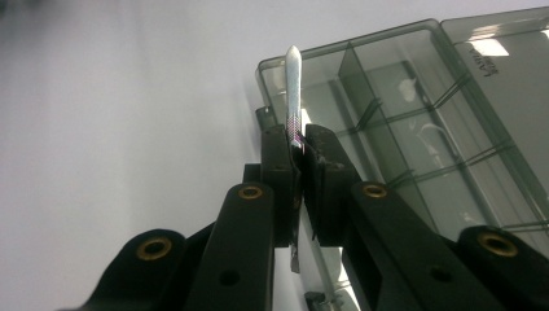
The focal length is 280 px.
Q1. How far apart, point to point, are the spot at (541, 195) and the spot at (70, 258) (cm)? Round it.
A1. Roughly 29 cm in a straight line.

Q2. Tell me how far into the scene the spot at (141, 13) sits, measured from the camera. In cm, please. Round it.
A2. I'd estimate 25 cm.

Q3. From where the camera stands, is the spot at (115, 114) or the spot at (541, 195) closer?
A3. The spot at (541, 195), by the look of it.

Q4. What's the z-distance of the spot at (222, 105) from the camera (cm)? Round it.
A4. It's about 22 cm away.

Q5. camera to the spot at (355, 152) distance pls
In cm, please. Round it.
A5. The camera is 20 cm from the spot at (355, 152).

